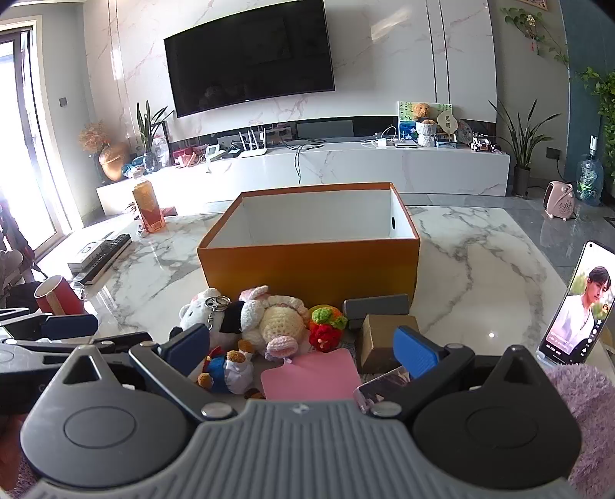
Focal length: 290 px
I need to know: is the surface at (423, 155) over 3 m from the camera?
no
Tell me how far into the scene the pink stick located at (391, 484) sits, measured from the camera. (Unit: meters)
no pink stick in this image
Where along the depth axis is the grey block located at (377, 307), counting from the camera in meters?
0.338 m
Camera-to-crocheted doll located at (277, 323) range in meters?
0.321 m
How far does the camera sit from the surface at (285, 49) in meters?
1.529 m
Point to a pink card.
(311, 374)
